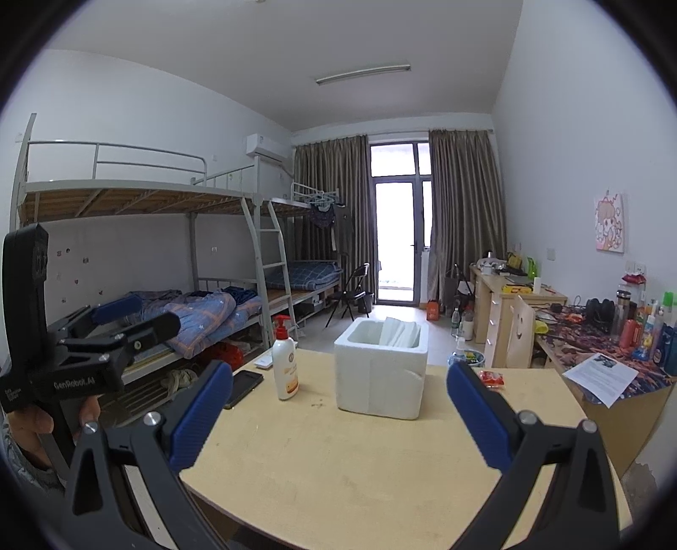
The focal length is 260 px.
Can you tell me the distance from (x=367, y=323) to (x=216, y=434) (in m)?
0.427

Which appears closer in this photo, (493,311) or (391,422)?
(391,422)

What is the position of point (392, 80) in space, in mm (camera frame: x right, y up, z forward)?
(661, 2595, 2413)

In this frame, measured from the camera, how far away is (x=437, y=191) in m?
3.362

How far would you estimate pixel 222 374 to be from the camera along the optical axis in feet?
0.324

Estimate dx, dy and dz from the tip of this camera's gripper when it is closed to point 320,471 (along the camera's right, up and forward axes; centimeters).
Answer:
(-3.2, -26.2, 21.6)

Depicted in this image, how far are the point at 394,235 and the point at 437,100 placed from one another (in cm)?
224.1

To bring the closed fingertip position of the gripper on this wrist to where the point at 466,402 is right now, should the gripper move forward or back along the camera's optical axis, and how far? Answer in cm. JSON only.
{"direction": "back", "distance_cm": 4.1}

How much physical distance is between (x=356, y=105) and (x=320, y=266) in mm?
2538

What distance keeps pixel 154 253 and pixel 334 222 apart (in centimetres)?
237.3

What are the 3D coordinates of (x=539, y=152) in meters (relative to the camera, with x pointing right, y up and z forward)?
(1.795, 1.215, 1.552)

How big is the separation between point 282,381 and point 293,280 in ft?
9.559

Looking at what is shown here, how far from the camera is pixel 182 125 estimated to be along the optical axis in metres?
2.070

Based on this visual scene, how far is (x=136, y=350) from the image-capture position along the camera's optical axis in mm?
121

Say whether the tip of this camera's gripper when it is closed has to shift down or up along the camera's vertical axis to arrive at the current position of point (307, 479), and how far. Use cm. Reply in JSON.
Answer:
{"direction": "down", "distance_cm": 26.6}

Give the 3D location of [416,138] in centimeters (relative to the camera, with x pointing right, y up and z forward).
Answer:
(119.7, 229.2, 338.3)

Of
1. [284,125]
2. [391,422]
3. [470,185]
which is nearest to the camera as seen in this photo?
[391,422]

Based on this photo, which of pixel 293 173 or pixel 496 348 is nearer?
pixel 496 348

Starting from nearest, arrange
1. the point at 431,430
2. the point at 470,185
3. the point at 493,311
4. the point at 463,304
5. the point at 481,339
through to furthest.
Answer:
the point at 431,430, the point at 493,311, the point at 481,339, the point at 463,304, the point at 470,185

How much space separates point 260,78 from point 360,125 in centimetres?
185.3

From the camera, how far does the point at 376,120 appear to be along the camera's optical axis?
3501 mm

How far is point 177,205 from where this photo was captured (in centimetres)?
189.3

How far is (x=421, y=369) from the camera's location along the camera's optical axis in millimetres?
439

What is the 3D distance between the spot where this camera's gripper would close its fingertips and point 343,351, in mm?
362

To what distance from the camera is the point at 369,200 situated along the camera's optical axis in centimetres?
377.9

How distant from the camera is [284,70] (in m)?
2.182

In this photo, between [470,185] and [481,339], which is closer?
[481,339]
